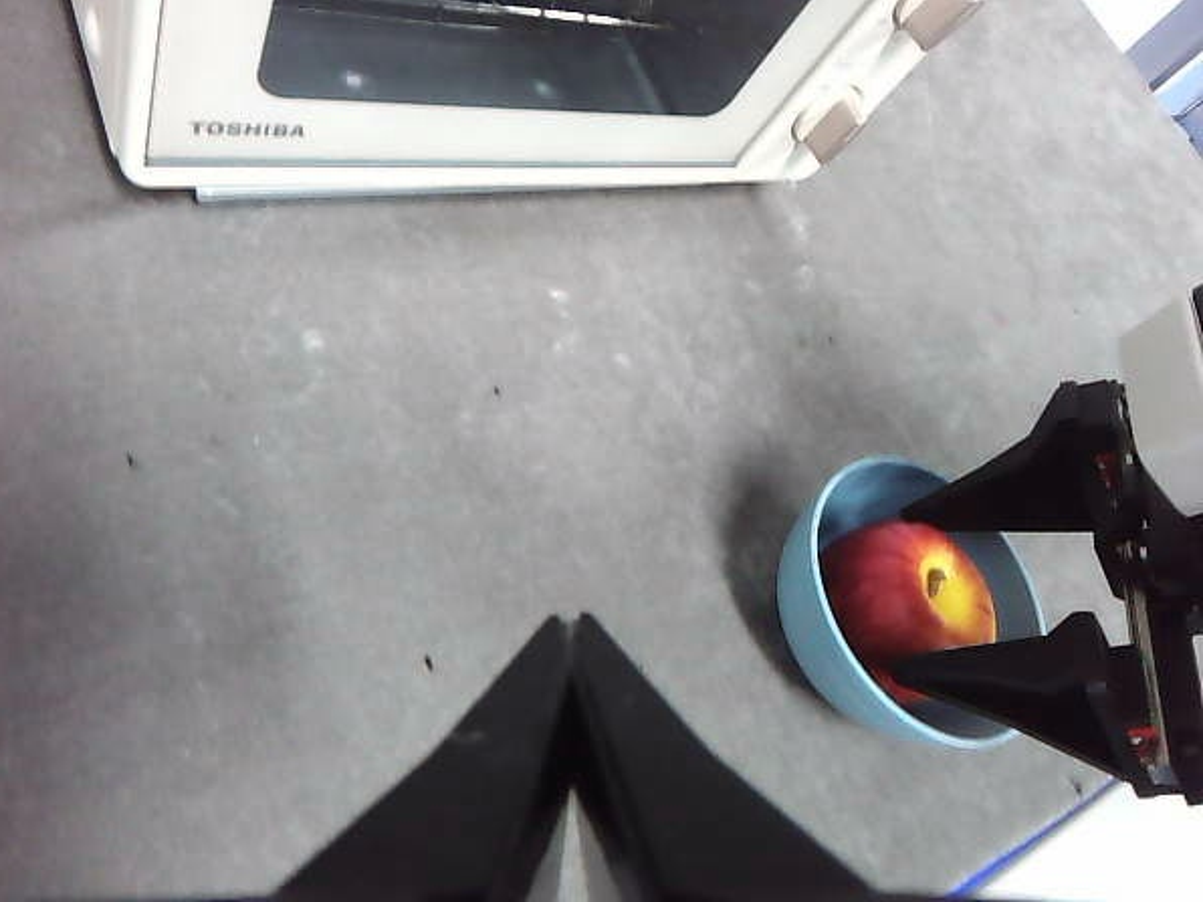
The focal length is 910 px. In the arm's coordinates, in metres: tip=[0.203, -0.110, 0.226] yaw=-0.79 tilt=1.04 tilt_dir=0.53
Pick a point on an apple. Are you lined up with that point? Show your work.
Apple: pixel (909, 594)
Where the gripper would land if lowered straight down: (307, 894)
Gap right in the image ≈ 0.204 m
Gap up in the image ≈ 0.108 m
Image right, in the arm's axes = (cos(yaw), sin(yaw)) = (cos(-0.79), sin(-0.79)) = (0.704, -0.710)
Image up, in the arm's axes = (-sin(yaw), cos(yaw)) = (0.710, 0.704)
Move = gap right × image right + gap up × image up = 0.204 × (0.704, -0.710) + 0.108 × (0.710, 0.704) = (0.220, -0.069) m
Goal = tip + move = (0.203, -0.110) + (0.220, -0.069) = (0.423, -0.179) m
Distance to move = √(0.220² + (-0.069)²) = 0.231 m
Lined up (within 0.02 m)? 0.231 ≥ 0.02, so no
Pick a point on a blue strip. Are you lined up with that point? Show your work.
Blue strip: pixel (1008, 860)
Where the gripper would land if lowered straight down: (307, 894)
Gap right in the image ≈ 0.296 m
Gap up in the image ≈ 0.030 m
Image right, in the arm's axes = (cos(yaw), sin(yaw)) = (cos(-0.79), sin(-0.79)) = (0.704, -0.710)
Image up, in the arm's axes = (-sin(yaw), cos(yaw)) = (0.710, 0.704)
Move = gap right × image right + gap up × image up = 0.296 × (0.704, -0.710) + 0.030 × (0.710, 0.704) = (0.230, -0.189) m
Goal = tip + move = (0.203, -0.110) + (0.230, -0.189) = (0.433, -0.299) m
Distance to move = √(0.230² + (-0.189)²) = 0.298 m
Lined up (within 0.02 m)? 0.298 ≥ 0.02, so no
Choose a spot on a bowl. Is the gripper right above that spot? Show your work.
Bowl: pixel (868, 489)
Where the gripper would land if lowered straight down: (307, 894)
Gap right in the image ≈ 0.211 m
Gap up in the image ≈ 0.166 m
Image right, in the arm's axes = (cos(yaw), sin(yaw)) = (cos(-0.79), sin(-0.79)) = (0.704, -0.710)
Image up, in the arm's axes = (-sin(yaw), cos(yaw)) = (0.710, 0.704)
Move = gap right × image right + gap up × image up = 0.211 × (0.704, -0.710) + 0.166 × (0.710, 0.704) = (0.266, -0.033) m
Goal = tip + move = (0.203, -0.110) + (0.266, -0.033) = (0.469, -0.143) m
Distance to move = √(0.266² + (-0.033)²) = 0.268 m
Lined up (within 0.02 m)? 0.268 ≥ 0.02, so no
